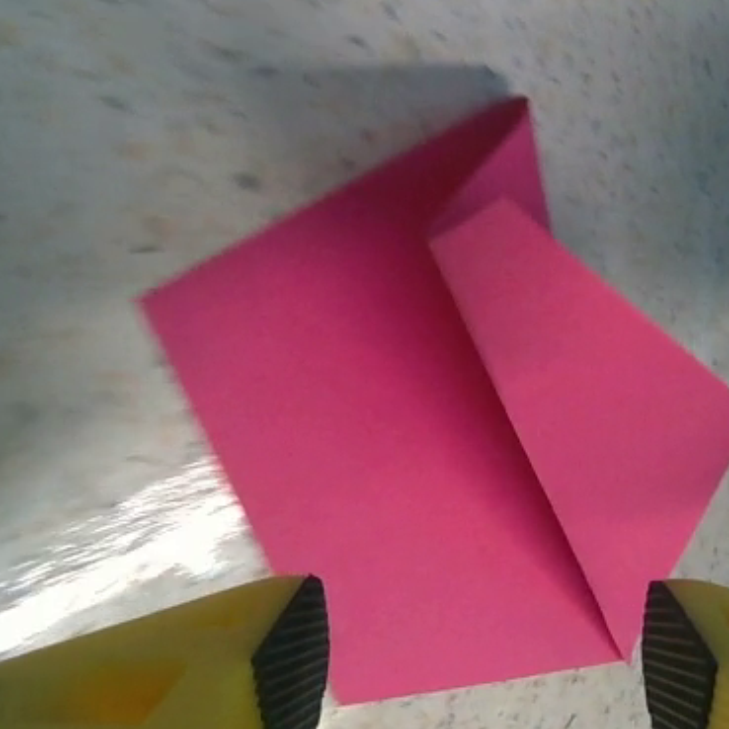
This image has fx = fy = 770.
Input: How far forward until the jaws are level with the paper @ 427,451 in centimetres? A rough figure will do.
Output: About 7 cm, forward only.
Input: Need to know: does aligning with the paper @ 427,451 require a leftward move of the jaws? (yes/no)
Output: yes
